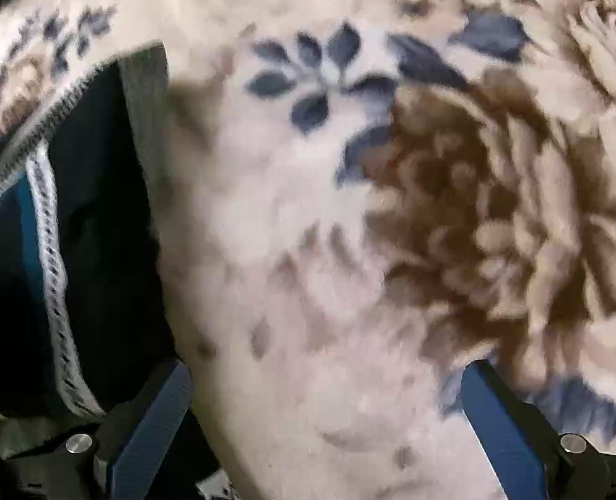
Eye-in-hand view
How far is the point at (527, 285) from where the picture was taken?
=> Roughly 15.0 centimetres
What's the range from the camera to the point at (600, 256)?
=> Roughly 14.2 centimetres
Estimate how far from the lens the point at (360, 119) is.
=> Roughly 18.1 centimetres
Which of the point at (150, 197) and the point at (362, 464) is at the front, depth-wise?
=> The point at (362, 464)
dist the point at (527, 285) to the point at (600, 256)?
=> Roughly 4.1 centimetres
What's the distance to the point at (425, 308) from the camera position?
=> Roughly 16.0 centimetres
